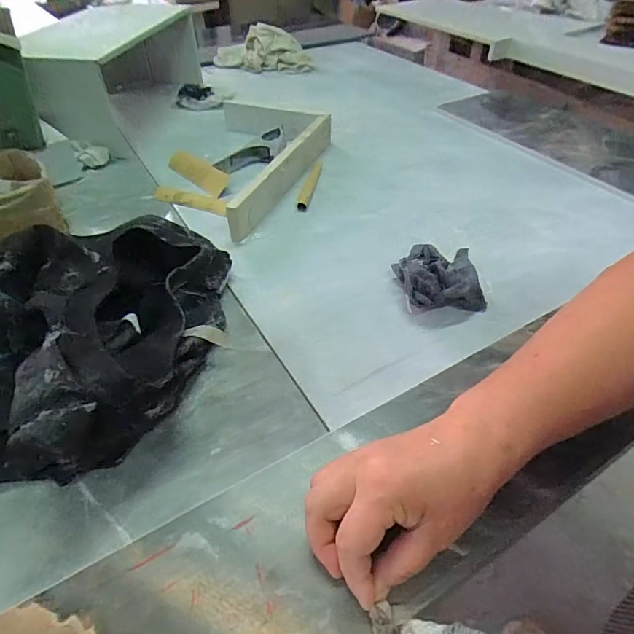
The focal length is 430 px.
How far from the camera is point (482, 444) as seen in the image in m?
0.274

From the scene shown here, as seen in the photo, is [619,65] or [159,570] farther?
[619,65]

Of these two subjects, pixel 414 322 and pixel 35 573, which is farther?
pixel 414 322

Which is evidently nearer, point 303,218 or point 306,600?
point 306,600

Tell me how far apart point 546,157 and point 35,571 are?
827 millimetres

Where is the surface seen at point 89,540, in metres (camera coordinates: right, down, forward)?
(-0.164, 0.161, 0.313)

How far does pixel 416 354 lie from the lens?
0.435m

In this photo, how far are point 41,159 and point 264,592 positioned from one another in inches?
23.80

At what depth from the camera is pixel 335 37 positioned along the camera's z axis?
3.898 ft

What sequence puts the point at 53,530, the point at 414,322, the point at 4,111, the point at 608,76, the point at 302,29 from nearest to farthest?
the point at 53,530 < the point at 414,322 < the point at 4,111 < the point at 302,29 < the point at 608,76

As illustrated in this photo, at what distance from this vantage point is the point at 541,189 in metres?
0.650

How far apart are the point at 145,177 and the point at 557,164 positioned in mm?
655

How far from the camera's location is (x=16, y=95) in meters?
0.531

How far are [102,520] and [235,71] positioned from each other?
936mm

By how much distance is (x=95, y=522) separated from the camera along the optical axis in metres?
0.322

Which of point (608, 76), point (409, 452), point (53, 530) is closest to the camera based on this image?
point (409, 452)

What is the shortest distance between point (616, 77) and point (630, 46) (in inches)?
5.31

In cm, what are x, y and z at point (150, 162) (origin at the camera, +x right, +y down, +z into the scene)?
(-27.6, -25.5, 71.9)

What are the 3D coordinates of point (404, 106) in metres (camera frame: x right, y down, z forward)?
(0.177, -0.429, 0.882)

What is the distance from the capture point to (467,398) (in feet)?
1.014

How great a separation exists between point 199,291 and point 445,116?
64.0cm

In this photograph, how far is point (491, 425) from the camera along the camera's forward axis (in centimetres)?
28.1

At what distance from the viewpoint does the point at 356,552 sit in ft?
0.845
